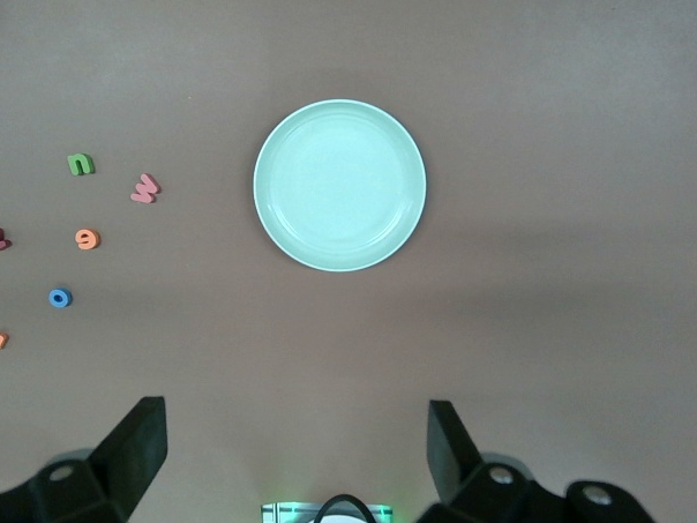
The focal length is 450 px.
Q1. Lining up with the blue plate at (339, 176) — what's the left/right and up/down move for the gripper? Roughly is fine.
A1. right 1 in; up 4 in

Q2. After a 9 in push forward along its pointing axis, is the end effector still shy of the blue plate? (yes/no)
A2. yes

